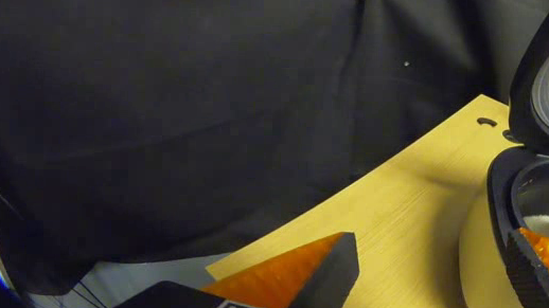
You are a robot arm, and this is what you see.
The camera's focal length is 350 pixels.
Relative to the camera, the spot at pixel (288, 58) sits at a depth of 828 millimeters.
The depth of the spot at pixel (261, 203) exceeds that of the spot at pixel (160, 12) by 495 millimeters.
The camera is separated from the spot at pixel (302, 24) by 788 millimeters.
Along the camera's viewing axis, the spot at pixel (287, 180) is 1093 millimeters out.
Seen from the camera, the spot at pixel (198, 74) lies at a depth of 700 millimeters.
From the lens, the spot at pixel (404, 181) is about 500 millimeters away.
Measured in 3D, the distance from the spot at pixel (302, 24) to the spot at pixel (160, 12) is 378 millimeters.
